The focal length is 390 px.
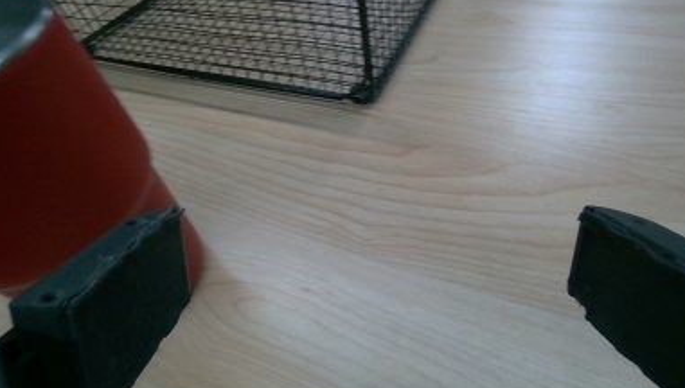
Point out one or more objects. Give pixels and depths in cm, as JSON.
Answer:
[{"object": "red cup", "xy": [45, 148], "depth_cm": 11.2}]

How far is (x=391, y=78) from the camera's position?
0.291 m

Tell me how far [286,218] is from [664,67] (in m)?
0.266

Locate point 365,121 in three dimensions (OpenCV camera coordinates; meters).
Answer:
(0.016, -0.049, 0.264)

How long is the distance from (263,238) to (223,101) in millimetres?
139

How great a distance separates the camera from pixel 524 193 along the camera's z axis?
209 mm

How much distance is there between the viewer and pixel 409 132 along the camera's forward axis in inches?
9.91

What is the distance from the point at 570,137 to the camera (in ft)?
0.751

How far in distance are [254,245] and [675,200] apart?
21.6 cm

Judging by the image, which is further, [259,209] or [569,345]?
[259,209]

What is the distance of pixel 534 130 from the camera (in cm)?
23.7

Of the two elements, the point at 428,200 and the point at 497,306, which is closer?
the point at 497,306

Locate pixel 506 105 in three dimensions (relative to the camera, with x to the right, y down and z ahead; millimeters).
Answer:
(107, -58, 255)

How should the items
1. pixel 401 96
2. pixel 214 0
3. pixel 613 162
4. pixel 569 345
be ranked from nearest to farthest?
1. pixel 569 345
2. pixel 613 162
3. pixel 401 96
4. pixel 214 0

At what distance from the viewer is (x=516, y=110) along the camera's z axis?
0.250m

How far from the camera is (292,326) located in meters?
0.180

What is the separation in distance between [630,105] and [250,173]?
0.239m

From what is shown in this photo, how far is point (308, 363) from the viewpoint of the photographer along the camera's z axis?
0.168m
